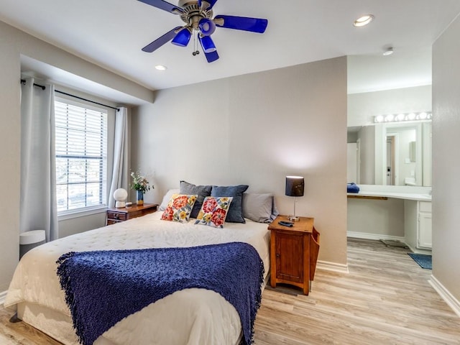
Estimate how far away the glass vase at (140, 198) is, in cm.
380.6
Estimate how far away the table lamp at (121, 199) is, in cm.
351.0
